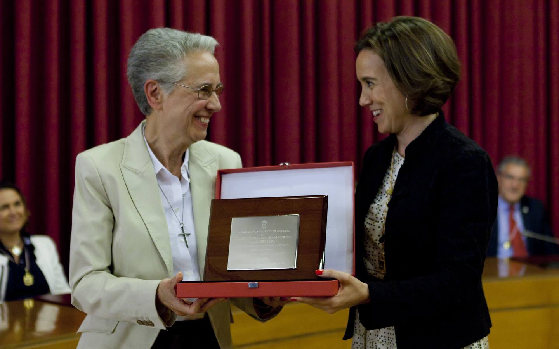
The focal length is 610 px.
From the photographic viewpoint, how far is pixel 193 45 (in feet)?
5.81

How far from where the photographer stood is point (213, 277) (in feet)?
5.10

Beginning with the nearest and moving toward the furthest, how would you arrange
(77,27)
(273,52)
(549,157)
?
(77,27) < (273,52) < (549,157)

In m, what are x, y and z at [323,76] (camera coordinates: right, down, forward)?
(0.34, -0.76, 4.77)

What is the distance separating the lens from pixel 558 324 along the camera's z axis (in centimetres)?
319

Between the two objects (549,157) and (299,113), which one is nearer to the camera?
(299,113)

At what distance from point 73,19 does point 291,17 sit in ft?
5.13

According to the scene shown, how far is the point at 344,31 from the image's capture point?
482 centimetres

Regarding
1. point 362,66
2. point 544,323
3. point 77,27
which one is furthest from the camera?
point 77,27

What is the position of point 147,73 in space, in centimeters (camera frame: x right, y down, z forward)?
(-38, -29, 179)

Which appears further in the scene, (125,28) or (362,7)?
(362,7)

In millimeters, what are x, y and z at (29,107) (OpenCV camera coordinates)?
(-1578, -422, 3863)

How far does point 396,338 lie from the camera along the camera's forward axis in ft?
5.41

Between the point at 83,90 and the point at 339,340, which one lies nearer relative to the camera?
the point at 339,340

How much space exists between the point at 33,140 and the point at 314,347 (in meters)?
2.34

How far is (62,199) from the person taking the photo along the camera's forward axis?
404 cm

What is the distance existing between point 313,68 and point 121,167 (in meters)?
3.23

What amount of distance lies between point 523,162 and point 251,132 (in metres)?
2.16

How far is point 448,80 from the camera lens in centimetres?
166

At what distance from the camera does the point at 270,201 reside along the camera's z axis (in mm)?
1638

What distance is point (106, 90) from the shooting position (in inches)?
160

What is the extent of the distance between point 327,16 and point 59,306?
3.06 metres

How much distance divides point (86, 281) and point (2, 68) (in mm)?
2743
